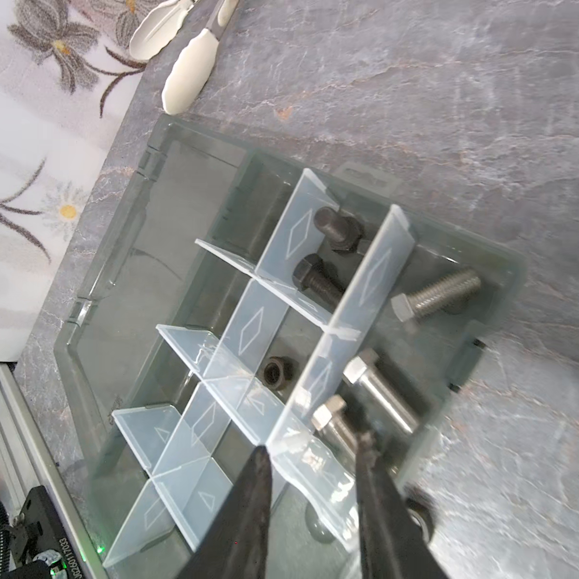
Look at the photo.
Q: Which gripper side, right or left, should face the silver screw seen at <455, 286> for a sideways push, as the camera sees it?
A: Right
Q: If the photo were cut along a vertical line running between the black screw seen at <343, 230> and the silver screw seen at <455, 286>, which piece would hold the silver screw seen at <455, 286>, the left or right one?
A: Right
